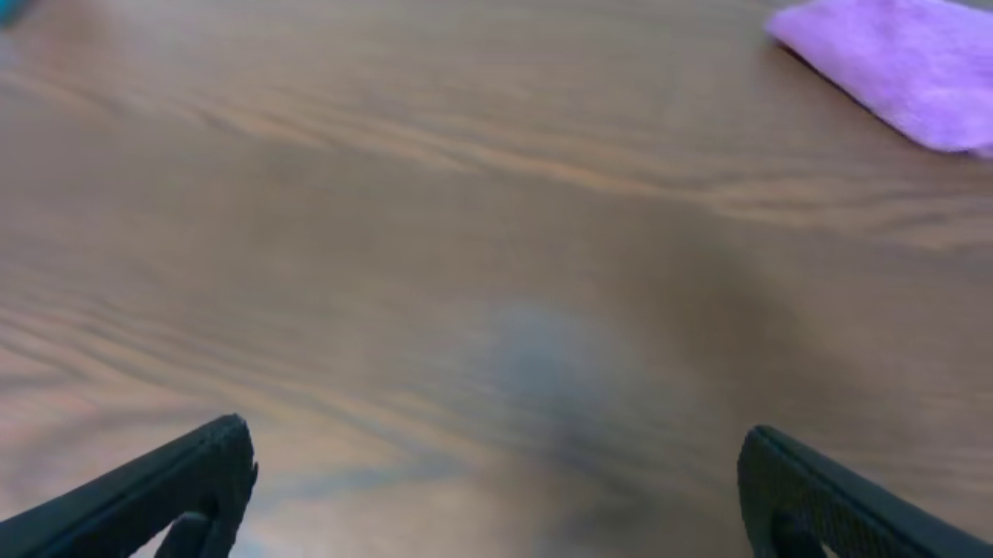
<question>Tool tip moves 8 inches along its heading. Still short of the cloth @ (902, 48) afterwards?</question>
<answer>yep</answer>
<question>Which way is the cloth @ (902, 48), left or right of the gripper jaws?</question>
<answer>right</answer>
